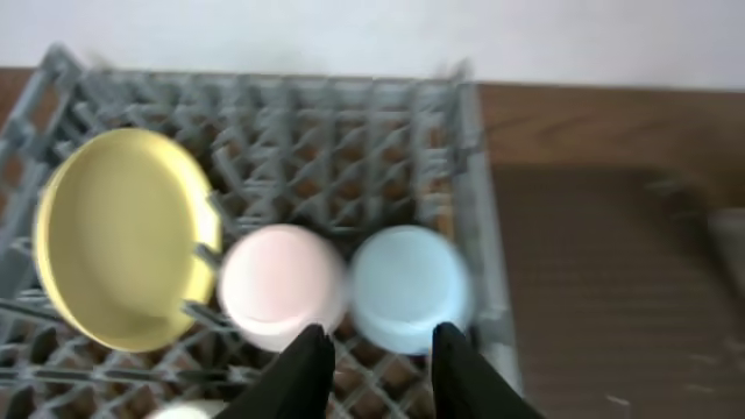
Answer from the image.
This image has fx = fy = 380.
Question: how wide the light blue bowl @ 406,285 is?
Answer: Approximately 4.1 in.

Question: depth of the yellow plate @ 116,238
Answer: Approximately 12.3 in.

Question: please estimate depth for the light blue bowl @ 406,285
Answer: Approximately 12.7 in.

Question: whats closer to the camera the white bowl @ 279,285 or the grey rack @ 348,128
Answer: The white bowl.

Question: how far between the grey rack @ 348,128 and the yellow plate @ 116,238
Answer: Approximately 11.7 in.

